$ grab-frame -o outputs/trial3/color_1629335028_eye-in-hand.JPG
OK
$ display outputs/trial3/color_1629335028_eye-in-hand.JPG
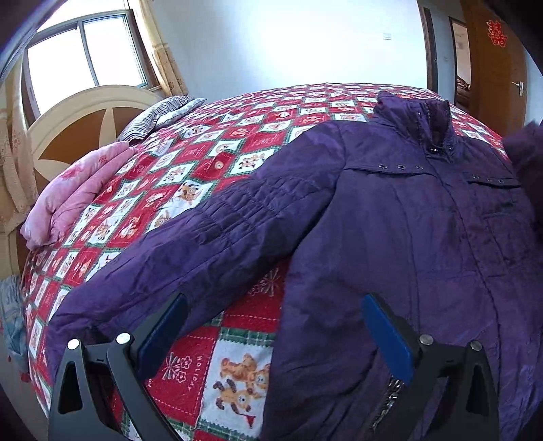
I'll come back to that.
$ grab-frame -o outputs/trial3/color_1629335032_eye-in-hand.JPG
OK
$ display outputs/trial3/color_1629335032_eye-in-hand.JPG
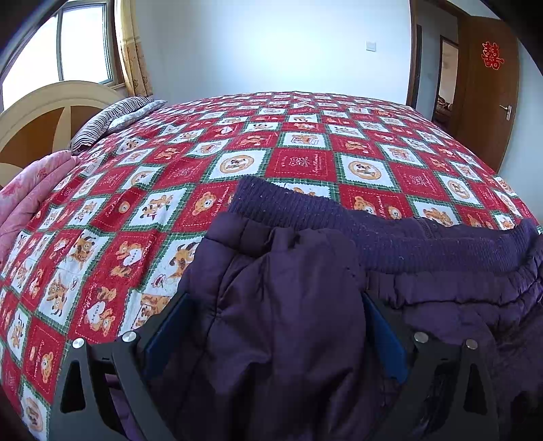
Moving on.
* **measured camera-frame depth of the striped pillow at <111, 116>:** 74.9 cm
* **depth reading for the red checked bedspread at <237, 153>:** 33.0 cm
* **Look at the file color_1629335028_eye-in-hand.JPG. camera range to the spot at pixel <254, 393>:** 12.0 cm
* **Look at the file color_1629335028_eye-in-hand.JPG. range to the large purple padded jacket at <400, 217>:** 16.8 cm
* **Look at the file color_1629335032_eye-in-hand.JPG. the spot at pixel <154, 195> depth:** 27.7 cm
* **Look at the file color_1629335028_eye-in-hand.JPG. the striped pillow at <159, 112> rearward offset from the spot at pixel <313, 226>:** 80.4 cm
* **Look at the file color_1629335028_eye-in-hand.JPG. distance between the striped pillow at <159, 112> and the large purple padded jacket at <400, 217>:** 135.8 cm
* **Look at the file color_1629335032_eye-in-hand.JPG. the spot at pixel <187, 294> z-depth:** 10.1 cm
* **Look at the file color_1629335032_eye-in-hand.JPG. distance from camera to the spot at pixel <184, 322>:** 9.2 cm
